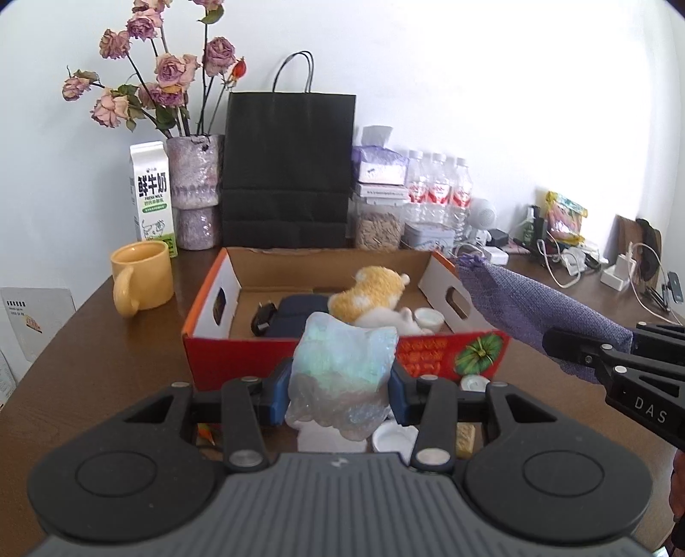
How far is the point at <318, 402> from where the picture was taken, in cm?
approx. 12.5 cm
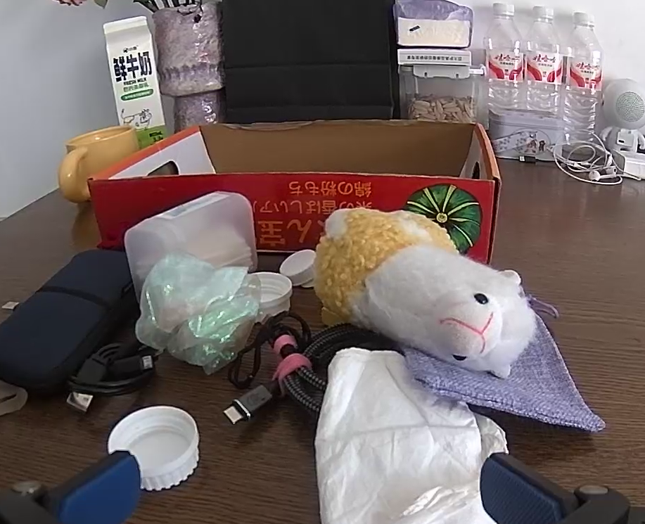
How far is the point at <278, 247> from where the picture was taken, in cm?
approx. 39.4 cm
